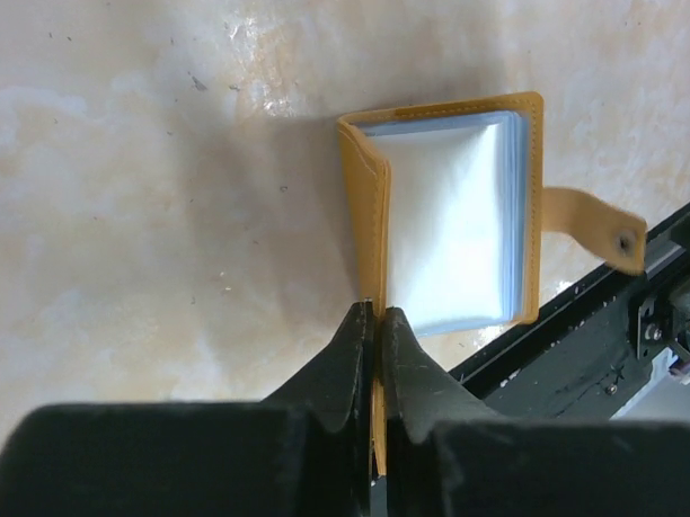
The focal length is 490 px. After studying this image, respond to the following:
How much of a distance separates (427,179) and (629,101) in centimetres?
17.8

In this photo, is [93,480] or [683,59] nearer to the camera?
[93,480]

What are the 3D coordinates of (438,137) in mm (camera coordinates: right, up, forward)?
(34, 44, 174)

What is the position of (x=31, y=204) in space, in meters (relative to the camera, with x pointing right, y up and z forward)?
(-0.091, 0.016, 0.147)

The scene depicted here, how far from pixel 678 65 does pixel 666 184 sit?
7.9 cm

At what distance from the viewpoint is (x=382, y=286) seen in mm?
142

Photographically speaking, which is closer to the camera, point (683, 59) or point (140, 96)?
point (140, 96)

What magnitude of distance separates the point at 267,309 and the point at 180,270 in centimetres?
3.8

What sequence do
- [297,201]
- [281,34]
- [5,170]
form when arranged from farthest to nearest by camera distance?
[297,201] > [281,34] > [5,170]

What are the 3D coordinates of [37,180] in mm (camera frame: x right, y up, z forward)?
(-89, 23, 146)

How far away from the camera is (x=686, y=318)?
37.6cm

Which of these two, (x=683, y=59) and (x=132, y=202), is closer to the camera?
(x=132, y=202)

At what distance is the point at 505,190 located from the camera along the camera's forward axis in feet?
0.606

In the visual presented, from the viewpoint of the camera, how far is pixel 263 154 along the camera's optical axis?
0.580 feet

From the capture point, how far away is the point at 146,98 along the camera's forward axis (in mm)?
153

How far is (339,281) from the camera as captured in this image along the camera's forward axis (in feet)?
0.691

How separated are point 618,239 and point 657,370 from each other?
287 mm

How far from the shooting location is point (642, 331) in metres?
0.353

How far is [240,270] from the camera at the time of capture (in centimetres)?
18.7

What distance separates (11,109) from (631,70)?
0.962ft

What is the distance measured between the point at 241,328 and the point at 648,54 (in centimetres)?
27.2

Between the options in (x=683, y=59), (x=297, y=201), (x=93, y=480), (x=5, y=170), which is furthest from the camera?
(x=683, y=59)

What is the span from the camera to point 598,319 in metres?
0.329
